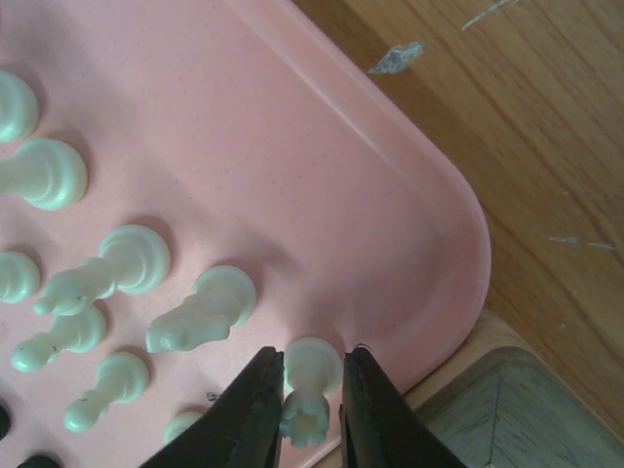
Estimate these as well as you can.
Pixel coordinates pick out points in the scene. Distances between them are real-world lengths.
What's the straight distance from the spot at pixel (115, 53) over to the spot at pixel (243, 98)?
Around 3.7 centimeters.
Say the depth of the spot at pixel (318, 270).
Around 10.4 centimeters.
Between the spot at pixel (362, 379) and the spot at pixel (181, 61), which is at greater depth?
That would be the spot at pixel (181, 61).
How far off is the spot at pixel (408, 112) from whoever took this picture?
I'd say 9.6 centimeters.
